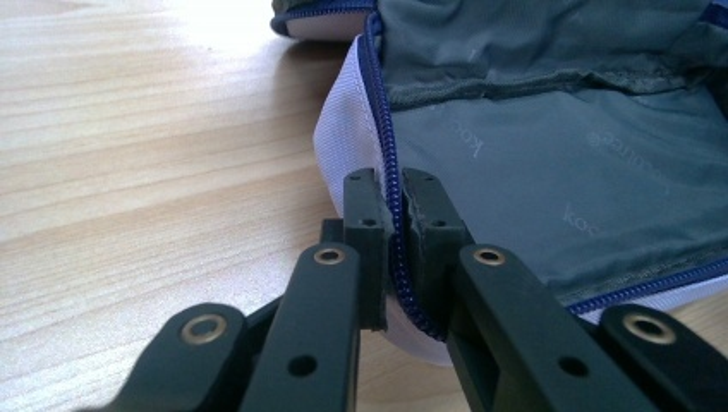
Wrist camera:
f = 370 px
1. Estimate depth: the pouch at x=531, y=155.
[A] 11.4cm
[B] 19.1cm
[B] 19.1cm
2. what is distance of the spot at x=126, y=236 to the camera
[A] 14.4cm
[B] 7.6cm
[A] 14.4cm
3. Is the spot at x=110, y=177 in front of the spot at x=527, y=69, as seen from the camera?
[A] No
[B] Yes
[B] Yes
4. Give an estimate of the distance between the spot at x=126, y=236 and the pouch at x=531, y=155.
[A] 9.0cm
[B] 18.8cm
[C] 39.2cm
[B] 18.8cm
